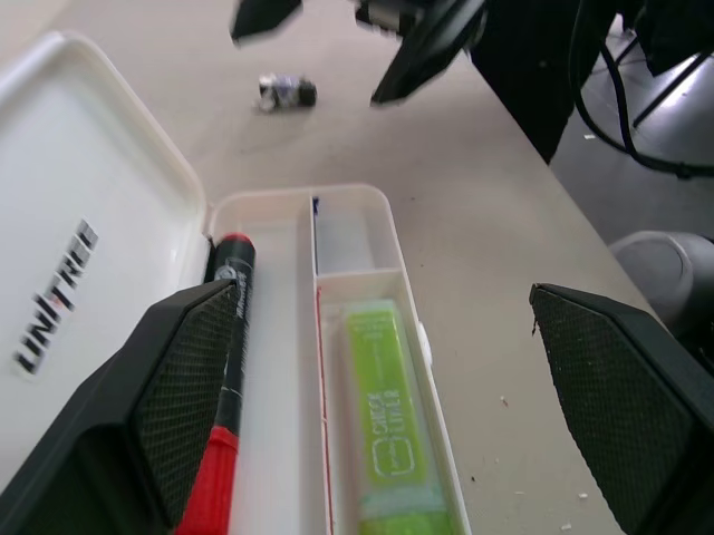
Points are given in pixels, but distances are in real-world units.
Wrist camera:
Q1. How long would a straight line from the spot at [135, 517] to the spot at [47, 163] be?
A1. around 117 mm

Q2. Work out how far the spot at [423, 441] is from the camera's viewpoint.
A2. around 143 mm

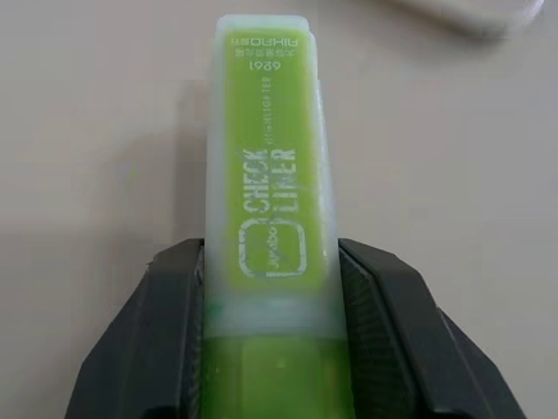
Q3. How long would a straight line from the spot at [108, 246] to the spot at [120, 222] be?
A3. around 6 mm

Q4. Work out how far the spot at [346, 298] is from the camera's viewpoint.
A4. around 84 mm

